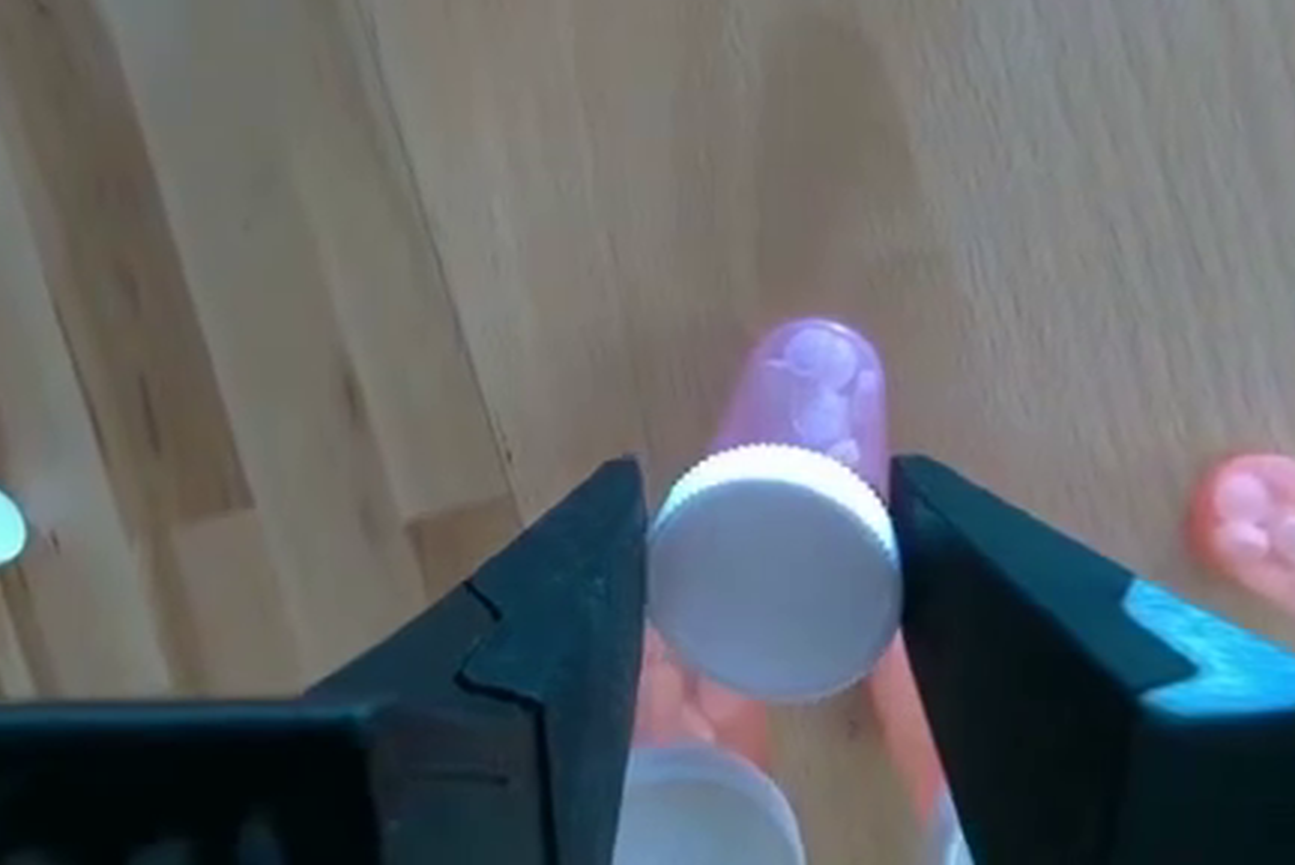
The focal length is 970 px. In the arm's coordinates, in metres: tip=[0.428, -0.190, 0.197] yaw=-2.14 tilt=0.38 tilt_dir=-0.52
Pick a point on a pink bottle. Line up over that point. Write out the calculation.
Pink bottle: at (767, 552)
Spot straight below the gripper: (782, 494)
Offset right in the image ≈ -0.003 m
Offset up in the image ≈ -0.004 m
Image right, in the arm's axes = (cos(yaw), sin(yaw)) = (cos(-2.14), sin(-2.14)) = (-0.539, -0.842)
Image up, in the arm's axes = (-sin(yaw), cos(yaw)) = (0.842, -0.539)
Move = offset right × image right + offset up × image up = -0.003 × (-0.539, -0.842) + (-0.004) × (0.842, -0.539) = (-0.002, 0.005) m
Goal = tip + move = (0.428, -0.190) + (-0.002, 0.005) = (0.426, -0.185) m
Length of the move = √((-0.002)² + 0.005²) = 0.005 m
Lined up before the move (within 0.02 m)? 0.005 < 0.02, so yes
